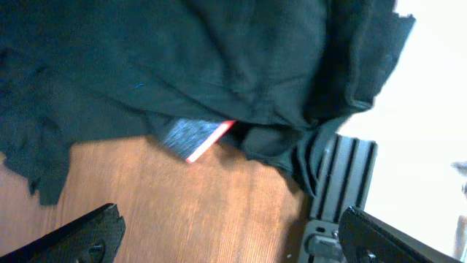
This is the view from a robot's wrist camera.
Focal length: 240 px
### lateral delta fingertips to the black clothes at [182, 66]
Tell me briefly.
Probably 0.055 m to the left.

### For alignment with the black clothes at [182, 66], how much vertical motion in the tool frame does the gripper need? Answer in a sentence.
Offset is 0.027 m up.

### How far is the black clothes at [182, 66] from me, looking through this camera? Tell me briefly.
0.261 m or so.

